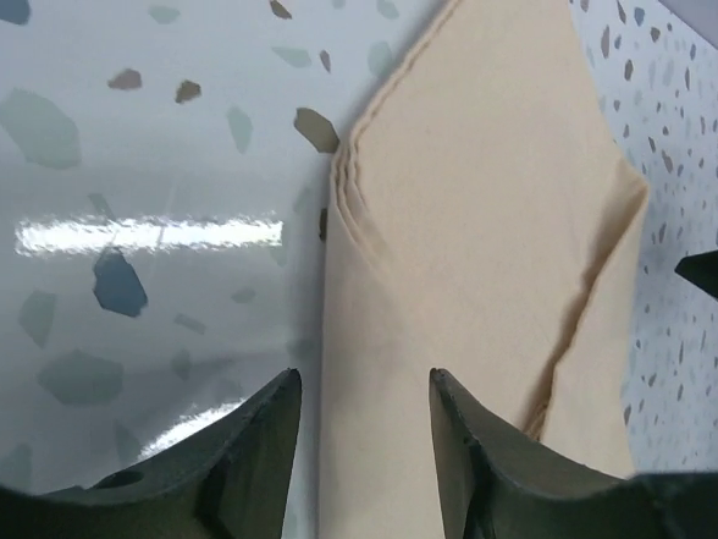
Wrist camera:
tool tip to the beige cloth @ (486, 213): 12.0 centimeters
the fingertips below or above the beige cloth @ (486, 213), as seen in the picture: below
